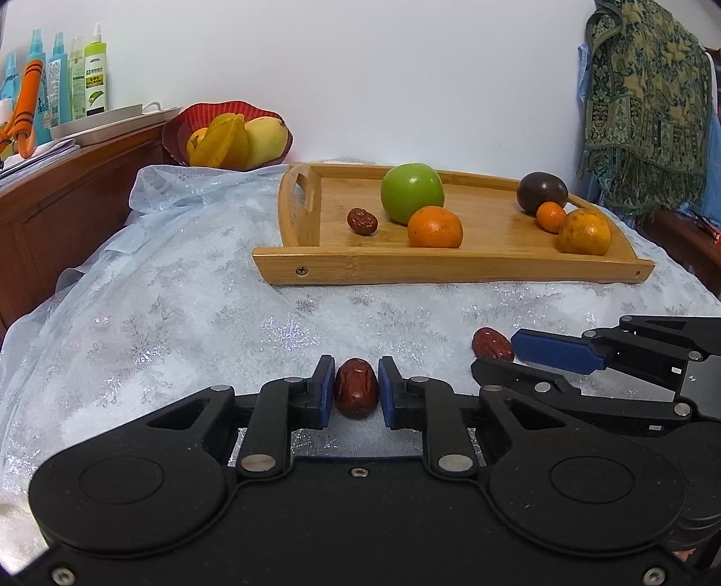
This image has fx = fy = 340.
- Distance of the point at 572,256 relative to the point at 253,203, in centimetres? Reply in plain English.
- The point at 572,256 lies at a distance from the point at 253,203 of about 32.2 centimetres.
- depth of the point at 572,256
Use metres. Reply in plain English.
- From where the picture was taken, the point at 572,256 is about 0.239 metres away.
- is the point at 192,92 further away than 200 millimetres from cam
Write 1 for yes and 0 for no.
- 1
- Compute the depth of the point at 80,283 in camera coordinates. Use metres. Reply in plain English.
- The point at 80,283 is at a depth of 0.226 metres.
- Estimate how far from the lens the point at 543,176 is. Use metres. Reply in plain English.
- The point at 543,176 is at a depth of 0.338 metres.
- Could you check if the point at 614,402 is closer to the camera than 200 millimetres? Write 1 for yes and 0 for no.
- 1
